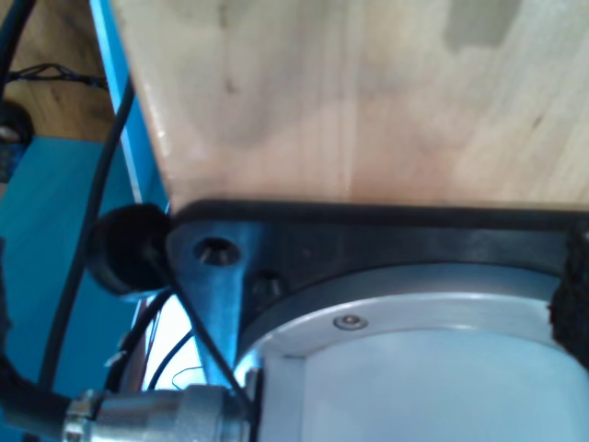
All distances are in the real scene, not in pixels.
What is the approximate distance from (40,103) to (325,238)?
4.279 feet

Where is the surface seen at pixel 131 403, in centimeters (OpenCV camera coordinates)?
(-4.4, 4.9, 15.4)

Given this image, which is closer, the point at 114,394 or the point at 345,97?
the point at 345,97

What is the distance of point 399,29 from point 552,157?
45 mm

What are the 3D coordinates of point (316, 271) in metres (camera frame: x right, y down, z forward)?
(0.006, 0.012, 0.140)

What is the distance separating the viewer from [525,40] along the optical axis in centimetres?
9.7

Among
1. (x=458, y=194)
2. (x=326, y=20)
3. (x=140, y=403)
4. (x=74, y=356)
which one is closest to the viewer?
(x=326, y=20)

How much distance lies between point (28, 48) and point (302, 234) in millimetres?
1217

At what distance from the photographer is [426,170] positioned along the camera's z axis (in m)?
0.121

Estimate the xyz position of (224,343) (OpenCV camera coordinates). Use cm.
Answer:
(-2.0, 3.6, 16.8)

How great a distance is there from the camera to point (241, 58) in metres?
0.102

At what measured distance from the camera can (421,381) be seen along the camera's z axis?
0.422 feet

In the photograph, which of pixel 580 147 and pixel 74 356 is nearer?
pixel 580 147

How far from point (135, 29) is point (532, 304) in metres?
0.103

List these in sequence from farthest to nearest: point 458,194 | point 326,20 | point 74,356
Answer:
1. point 74,356
2. point 458,194
3. point 326,20

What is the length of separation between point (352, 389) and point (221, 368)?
37mm

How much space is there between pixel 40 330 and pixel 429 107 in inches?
44.10

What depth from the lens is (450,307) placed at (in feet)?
0.439

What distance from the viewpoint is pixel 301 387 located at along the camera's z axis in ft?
0.477

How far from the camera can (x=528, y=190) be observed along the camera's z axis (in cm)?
12.4

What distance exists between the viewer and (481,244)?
13.0 centimetres

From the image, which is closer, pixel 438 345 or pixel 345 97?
pixel 345 97

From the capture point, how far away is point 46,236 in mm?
1208
